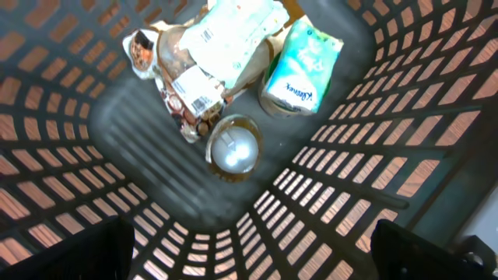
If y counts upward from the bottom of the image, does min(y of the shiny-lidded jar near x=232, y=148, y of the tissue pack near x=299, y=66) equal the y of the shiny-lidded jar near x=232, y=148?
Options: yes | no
yes
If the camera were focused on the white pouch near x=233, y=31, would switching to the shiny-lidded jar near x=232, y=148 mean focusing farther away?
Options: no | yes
no
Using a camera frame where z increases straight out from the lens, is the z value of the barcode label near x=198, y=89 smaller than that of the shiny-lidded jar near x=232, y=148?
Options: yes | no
no
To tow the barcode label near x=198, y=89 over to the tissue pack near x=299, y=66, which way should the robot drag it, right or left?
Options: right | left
right
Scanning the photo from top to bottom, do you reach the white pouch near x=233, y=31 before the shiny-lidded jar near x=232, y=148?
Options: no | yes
yes
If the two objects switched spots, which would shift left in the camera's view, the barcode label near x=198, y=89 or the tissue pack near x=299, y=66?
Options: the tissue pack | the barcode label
the tissue pack
